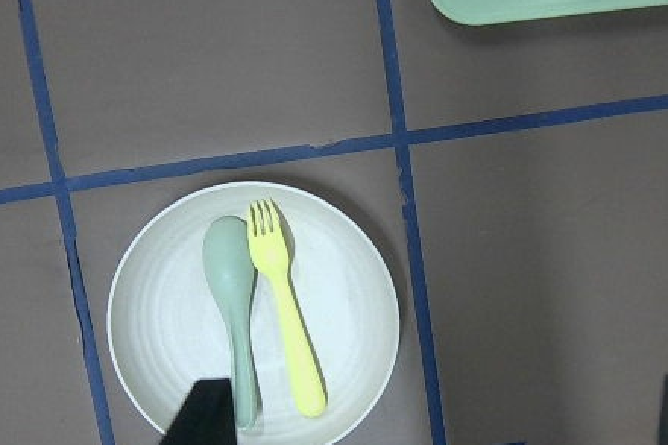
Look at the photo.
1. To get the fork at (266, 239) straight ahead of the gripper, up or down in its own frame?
It's down.
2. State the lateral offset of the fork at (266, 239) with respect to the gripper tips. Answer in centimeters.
From here, 10.6 centimeters left.
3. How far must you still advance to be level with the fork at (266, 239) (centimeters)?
About 31.8 centimeters.
